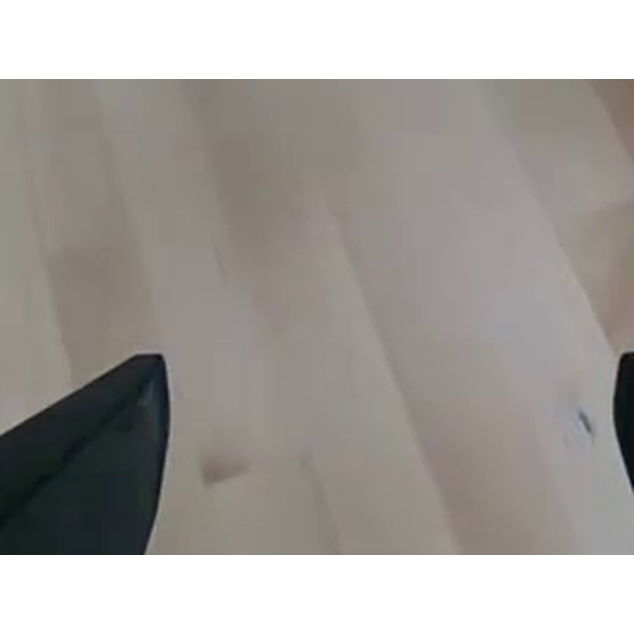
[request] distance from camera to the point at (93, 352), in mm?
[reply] 369 millimetres
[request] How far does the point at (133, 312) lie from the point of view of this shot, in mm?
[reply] 370 millimetres
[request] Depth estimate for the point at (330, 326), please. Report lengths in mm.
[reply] 357 millimetres
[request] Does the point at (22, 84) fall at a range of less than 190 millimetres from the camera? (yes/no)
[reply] No
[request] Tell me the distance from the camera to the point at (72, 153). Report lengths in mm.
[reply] 393 millimetres
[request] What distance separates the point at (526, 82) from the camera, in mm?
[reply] 370 millimetres
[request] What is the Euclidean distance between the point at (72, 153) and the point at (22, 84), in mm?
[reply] 53 millimetres
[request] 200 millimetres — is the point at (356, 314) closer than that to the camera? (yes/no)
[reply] No
